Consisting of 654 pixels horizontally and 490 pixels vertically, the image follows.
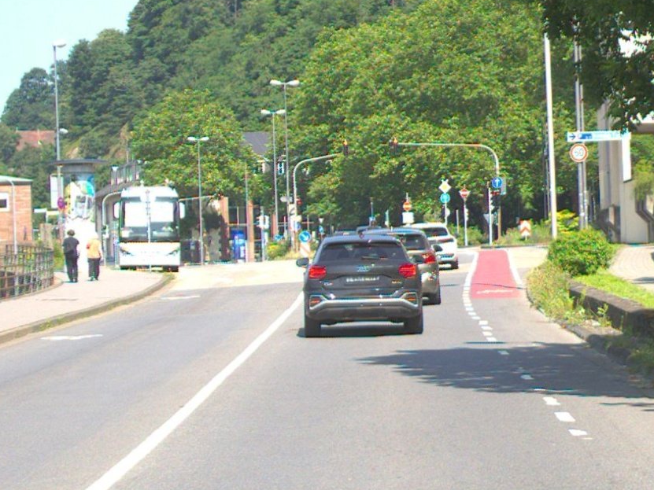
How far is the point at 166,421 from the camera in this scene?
2282 centimetres

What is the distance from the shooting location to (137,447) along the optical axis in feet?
66.3

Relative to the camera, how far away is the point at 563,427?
21.3 meters

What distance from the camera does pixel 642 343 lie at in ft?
108

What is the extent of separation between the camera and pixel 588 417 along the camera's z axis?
2242 cm

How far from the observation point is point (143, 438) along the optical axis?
20876 millimetres

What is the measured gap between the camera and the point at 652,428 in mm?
21066

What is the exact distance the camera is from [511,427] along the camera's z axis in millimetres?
21236

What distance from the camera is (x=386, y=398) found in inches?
1000
